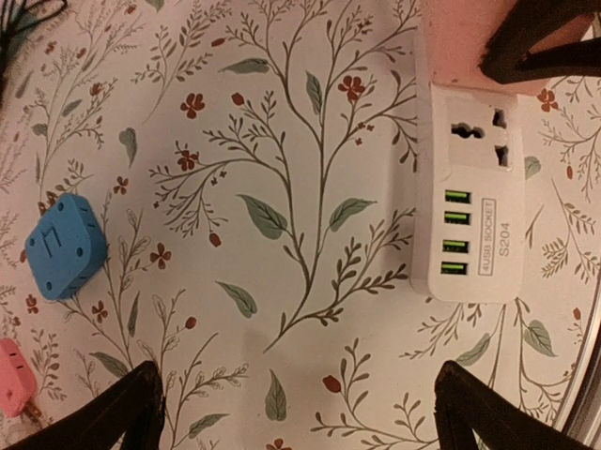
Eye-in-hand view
### If a cord tied at the lens exactly reached the blue plug, would it be too short for the pink socket cube seen at column 460, row 27?
No

### In 'the blue plug is ___ the camera than the pink socket cube seen at column 460, row 27', which phrase, closer to or farther from, would make the sentence wrong?
Closer to

### Sorting by position in the frame with the lowest in the image listed first, which of the pink socket cube seen at column 460, row 27 or the blue plug comes first?
The blue plug

### If I slice the image with a vertical cut through the gripper, which piece, left or right, would contain the pink socket cube seen at column 460, row 27?
Right

### In an unaltered print of this photo, which half, right or left, should you tell a friend to check for the blue plug?
Left

### From the camera's view, to sweep the blue plug away from the gripper, do you sweep to the right?
No

